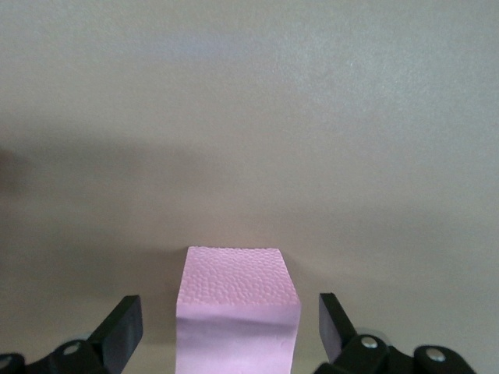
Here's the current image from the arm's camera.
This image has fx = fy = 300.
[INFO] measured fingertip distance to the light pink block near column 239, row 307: 0.027 meters
